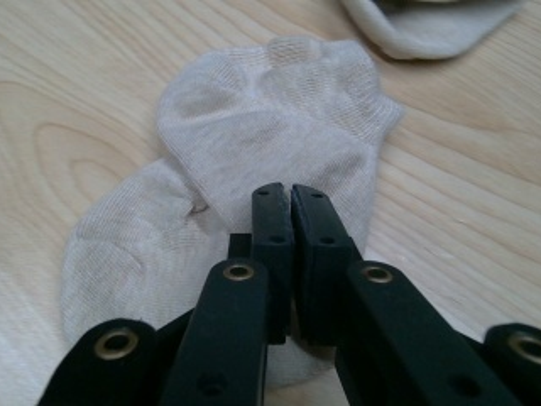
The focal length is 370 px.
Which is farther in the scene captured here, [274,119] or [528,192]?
[528,192]

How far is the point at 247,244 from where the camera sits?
86 millimetres

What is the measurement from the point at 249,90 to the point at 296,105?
1.7 cm

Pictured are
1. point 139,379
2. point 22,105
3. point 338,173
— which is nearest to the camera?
point 139,379

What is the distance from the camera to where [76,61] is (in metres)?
0.144

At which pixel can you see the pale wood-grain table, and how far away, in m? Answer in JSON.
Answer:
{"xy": [0, 102], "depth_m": 0.131}

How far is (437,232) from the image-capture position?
0.123 meters

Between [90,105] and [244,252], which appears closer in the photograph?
[244,252]

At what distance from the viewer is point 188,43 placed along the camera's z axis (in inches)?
6.05

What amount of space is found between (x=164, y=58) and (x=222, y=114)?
53 mm

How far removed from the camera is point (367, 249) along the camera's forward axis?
4.37 inches

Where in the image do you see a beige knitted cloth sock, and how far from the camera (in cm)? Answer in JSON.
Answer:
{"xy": [271, 127], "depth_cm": 11.1}

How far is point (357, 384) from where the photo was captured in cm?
6.6

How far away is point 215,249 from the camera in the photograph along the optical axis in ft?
0.306

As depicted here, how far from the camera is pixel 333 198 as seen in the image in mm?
102

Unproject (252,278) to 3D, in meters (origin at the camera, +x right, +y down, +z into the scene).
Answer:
(-0.003, 0.014, 0.068)

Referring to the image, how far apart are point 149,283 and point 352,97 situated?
8.7 centimetres

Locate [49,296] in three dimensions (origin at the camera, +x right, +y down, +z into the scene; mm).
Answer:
(-63, 27, 102)

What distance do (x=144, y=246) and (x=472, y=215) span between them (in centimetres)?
10.7
